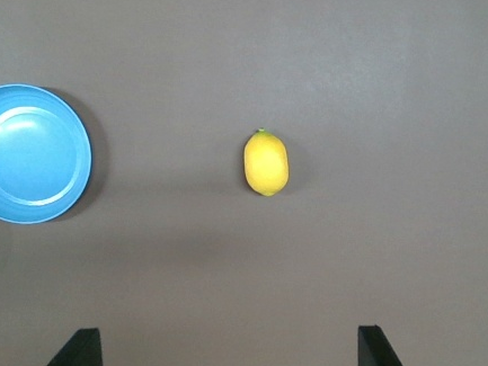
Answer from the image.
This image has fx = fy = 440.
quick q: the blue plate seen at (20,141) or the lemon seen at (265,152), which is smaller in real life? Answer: the lemon
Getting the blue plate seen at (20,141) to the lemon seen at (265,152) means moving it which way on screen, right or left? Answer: right
